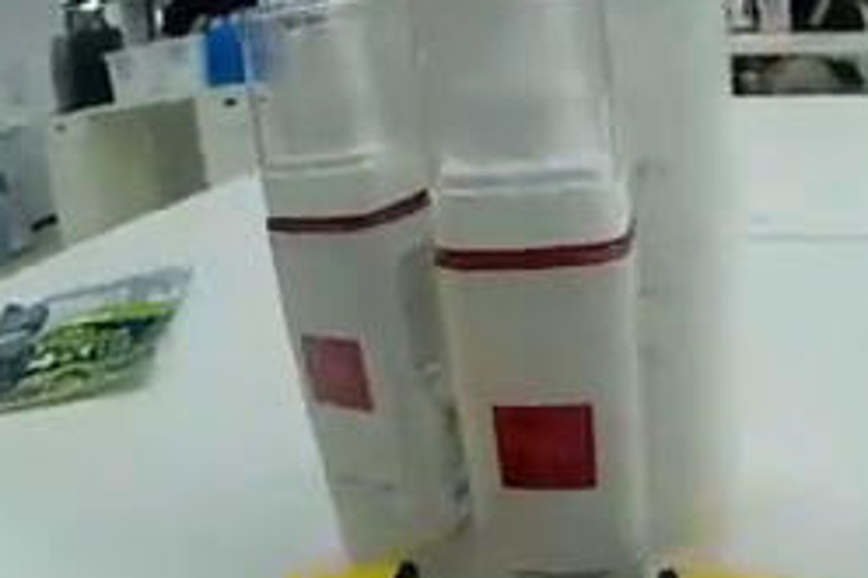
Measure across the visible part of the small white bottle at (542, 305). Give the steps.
True size ≈ 2.5 cm
Opposite edges: (444, 314), (635, 297)
Apparent size = √((635 − 444)² + (314 − 297)²) = 192 px
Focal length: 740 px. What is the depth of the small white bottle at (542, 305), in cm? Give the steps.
Distance = focal length × true size / apparent size = 740 × 2.5 / 192 = 9.6 cm
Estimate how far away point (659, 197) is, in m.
0.132
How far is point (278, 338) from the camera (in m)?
0.315
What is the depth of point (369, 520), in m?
0.149
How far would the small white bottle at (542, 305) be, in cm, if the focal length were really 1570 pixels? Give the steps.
Distance = focal length × true size / apparent size = 1570 × 2.5 / 192 = 20.4 cm
